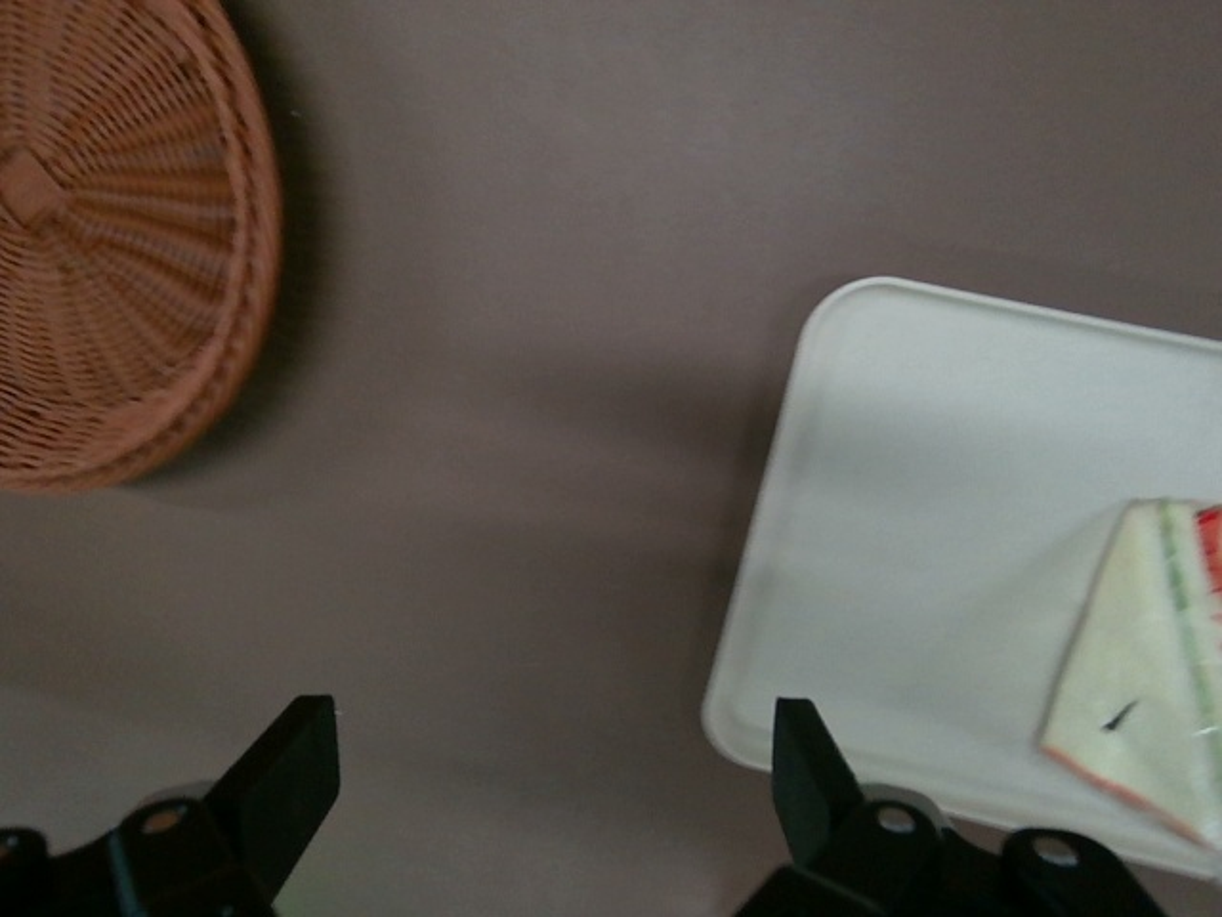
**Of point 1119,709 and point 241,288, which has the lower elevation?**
point 1119,709

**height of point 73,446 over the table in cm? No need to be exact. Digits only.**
4

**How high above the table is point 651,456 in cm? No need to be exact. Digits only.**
0

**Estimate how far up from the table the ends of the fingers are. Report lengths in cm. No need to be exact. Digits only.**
22

